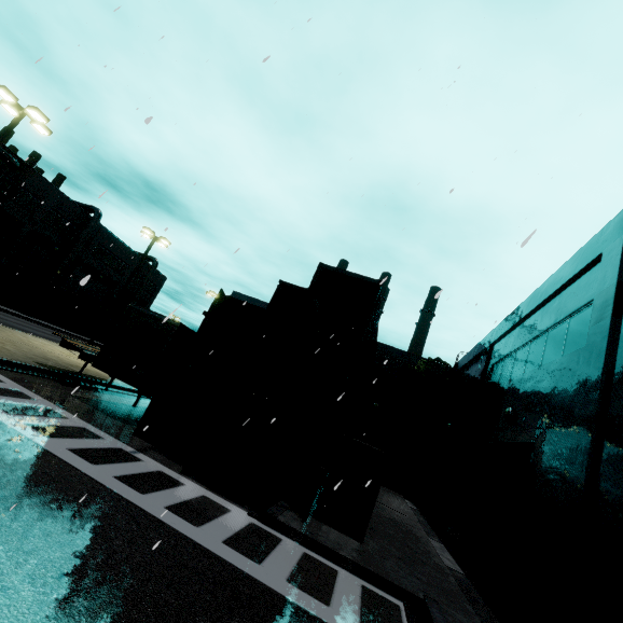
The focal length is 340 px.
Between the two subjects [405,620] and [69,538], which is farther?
[405,620]

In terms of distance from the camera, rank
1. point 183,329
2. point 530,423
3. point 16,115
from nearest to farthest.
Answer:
point 530,423 → point 183,329 → point 16,115

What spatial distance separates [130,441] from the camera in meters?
10.7

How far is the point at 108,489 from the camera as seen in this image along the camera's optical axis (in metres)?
6.77

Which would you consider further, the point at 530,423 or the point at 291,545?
the point at 530,423

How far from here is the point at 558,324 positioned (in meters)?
12.0

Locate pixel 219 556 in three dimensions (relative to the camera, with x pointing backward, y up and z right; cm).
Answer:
(-613, -431, -163)

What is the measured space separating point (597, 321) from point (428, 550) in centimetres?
952

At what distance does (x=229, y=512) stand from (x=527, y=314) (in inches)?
539

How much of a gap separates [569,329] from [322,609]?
1062cm

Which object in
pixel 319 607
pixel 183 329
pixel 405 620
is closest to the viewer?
pixel 319 607

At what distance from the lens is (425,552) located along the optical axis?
1194 cm

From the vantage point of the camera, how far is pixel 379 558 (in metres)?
9.08

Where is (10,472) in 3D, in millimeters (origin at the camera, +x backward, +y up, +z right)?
(-5812, -2708, -5077)

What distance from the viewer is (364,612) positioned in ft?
21.2

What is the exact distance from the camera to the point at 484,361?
19.2m

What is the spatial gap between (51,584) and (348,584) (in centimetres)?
572

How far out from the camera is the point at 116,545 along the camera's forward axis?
5.13m

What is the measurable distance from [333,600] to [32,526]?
5.09 metres

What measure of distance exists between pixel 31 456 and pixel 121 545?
10.2 feet

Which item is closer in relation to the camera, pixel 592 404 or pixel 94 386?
pixel 592 404

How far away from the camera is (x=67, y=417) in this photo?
33.2ft

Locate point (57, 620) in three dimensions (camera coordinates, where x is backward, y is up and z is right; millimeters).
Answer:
(-3501, -3103, -2557)
